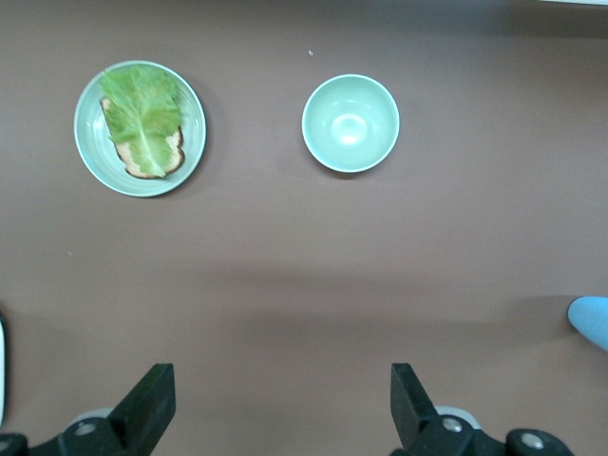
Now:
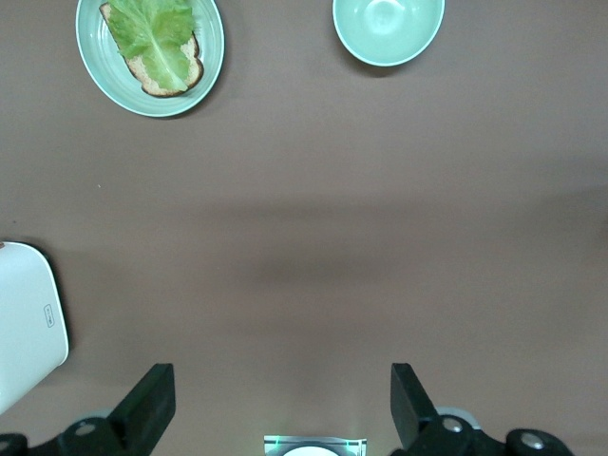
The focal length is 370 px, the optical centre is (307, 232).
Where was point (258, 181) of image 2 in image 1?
[224, 264]
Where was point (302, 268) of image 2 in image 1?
[258, 353]
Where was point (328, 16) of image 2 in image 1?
[299, 125]
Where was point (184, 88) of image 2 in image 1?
[162, 174]
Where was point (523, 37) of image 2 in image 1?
[471, 158]
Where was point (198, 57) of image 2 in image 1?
[180, 147]
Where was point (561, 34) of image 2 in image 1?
[504, 159]
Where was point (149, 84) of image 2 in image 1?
[132, 166]
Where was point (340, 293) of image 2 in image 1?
[294, 382]
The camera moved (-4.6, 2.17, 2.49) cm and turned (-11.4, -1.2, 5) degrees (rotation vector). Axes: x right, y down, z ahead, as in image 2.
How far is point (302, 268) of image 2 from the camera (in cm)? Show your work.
Match in image 1: (258, 353)
Lens distortion: small
Corrected for the turn = (258, 353) rotated by (11.4, 1.2, -5) degrees = (275, 279)
Parallax in x = 275 − 302 = -27 px
Pixels from centre = 275 − 307 = -32 px
Depth = (focal length × move right − pixels from centre × move ahead) / parallax = (370 × (-4.6) − (-32) × 2.49) / (-27) = (-1702 − (-79.68)) / (-27) = -1622.32 / (-27) = 60.1 cm
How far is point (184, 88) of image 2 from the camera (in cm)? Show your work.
Match in image 1: (162, 174)
Lens distortion: small
Corrected for the turn = (162, 174) rotated by (11.4, 1.2, -5) degrees = (156, 109)
Parallax in x = 156 − 184 = -28 px
Pixels from centre = 156 − 307 = -151 px
Depth = (focal length × move right − pixels from centre × move ahead) / parallax = (370 × (-4.6) − (-151) × 2.49) / (-28) = (-1702 − (-375.99)) / (-28) = -1326.01 / (-28) = 47.4 cm
